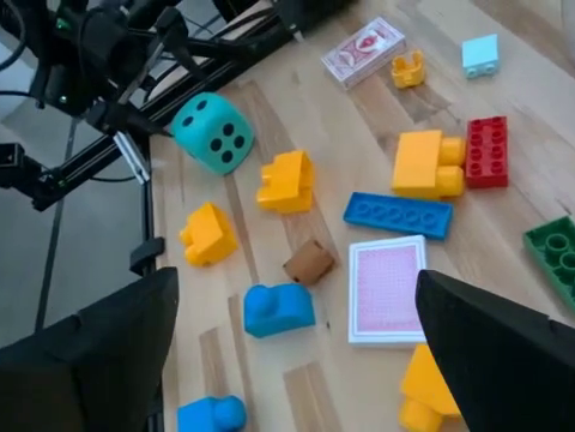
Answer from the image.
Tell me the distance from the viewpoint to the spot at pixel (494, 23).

roughly 44.8cm

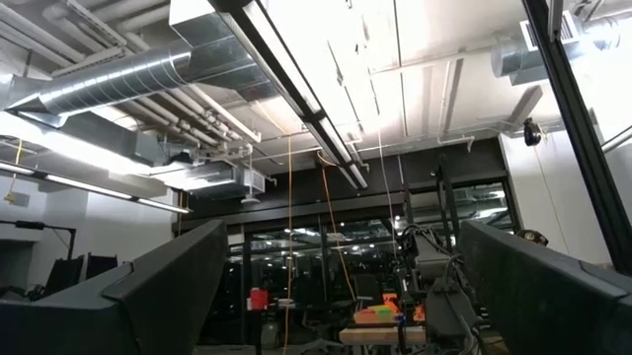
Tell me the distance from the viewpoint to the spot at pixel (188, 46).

roughly 204.9cm

